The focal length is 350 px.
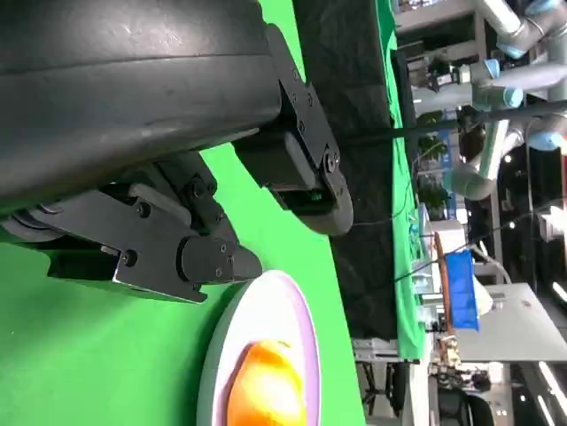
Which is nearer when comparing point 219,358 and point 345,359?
point 219,358

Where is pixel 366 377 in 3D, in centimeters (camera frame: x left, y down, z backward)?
(-81.5, 171.4, -363.5)

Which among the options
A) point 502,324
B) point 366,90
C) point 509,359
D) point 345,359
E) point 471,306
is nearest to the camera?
point 345,359

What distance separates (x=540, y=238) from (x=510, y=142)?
4934mm

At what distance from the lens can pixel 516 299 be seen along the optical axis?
148.3 cm

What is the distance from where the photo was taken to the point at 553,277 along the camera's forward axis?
18.144 feet

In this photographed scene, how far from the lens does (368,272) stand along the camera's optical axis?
1.017 metres

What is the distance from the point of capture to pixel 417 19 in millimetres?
5357

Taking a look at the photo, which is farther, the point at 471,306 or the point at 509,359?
the point at 509,359

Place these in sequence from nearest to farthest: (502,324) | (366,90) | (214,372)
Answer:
(214,372) → (366,90) → (502,324)

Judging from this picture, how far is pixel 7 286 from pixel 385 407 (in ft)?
13.070

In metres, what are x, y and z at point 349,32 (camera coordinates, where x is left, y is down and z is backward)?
(-0.155, -0.465, -0.883)

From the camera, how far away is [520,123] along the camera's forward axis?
1.641 metres

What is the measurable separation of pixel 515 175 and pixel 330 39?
569.9 cm

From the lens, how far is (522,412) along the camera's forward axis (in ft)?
15.413

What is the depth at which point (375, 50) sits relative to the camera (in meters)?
0.872

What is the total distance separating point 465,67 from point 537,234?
5282 mm

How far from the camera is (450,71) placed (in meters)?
1.457

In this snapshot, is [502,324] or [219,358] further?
[502,324]

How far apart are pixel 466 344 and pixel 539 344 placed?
236mm

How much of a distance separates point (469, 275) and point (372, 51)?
0.709m

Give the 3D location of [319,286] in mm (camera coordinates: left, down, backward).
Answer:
(-43, 101, -491)

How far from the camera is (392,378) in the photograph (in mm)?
3340
